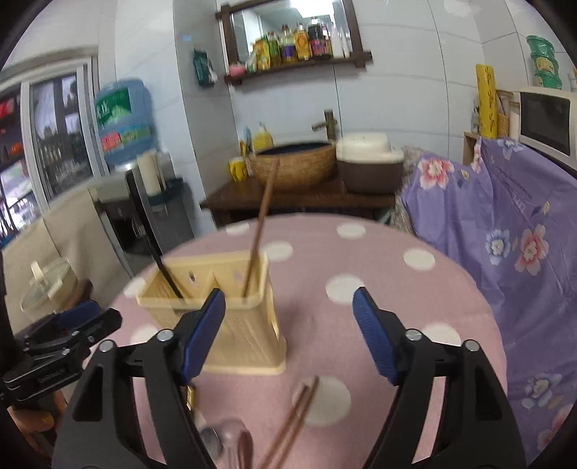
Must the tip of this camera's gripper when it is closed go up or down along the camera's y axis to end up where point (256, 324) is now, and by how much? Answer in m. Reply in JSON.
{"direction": "down", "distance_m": 0.049}

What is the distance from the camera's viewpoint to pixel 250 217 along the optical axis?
100.8 centimetres

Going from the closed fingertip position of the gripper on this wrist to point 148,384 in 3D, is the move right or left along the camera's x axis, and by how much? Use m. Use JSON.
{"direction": "left", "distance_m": 0.045}

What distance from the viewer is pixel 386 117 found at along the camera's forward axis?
3.054 ft

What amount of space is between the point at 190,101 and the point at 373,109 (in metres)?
0.87

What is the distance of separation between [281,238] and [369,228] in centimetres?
22.6

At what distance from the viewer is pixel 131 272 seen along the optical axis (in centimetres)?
100.8

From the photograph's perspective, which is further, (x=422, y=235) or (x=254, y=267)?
(x=422, y=235)

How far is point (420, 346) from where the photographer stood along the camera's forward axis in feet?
0.21

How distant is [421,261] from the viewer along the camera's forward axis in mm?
393

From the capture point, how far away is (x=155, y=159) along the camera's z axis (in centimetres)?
72.2

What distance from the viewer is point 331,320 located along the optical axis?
323 millimetres

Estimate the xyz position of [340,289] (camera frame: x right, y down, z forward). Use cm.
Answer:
(9.1, 10.0, 37.7)

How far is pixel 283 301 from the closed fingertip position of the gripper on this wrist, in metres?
0.26

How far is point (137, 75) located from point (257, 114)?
2.364 ft

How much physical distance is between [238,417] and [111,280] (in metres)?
1.11

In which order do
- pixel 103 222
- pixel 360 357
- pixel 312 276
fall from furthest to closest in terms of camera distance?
pixel 103 222 > pixel 312 276 > pixel 360 357

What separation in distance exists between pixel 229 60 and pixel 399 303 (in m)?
1.35

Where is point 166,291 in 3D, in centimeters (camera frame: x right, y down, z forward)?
(-15.3, 7.3, 24.0)

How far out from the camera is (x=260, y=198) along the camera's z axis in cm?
83.7

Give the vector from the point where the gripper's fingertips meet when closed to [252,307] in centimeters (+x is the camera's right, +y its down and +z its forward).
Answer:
(-3.2, 2.6, 5.0)

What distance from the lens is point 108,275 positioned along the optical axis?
86.4 centimetres

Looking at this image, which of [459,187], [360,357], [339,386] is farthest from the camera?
[459,187]

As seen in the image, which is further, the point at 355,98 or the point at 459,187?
the point at 355,98

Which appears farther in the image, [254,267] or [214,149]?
[214,149]

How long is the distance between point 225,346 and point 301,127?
43.57 inches

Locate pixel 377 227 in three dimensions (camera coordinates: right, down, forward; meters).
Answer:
(0.224, -0.015, 0.534)
